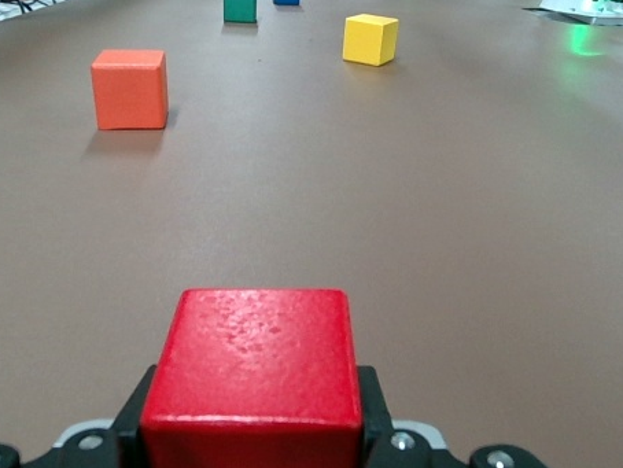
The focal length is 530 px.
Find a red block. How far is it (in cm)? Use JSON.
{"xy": [251, 420], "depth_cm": 11.8}
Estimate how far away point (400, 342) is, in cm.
21.0
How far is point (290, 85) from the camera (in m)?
0.531
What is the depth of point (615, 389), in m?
0.192
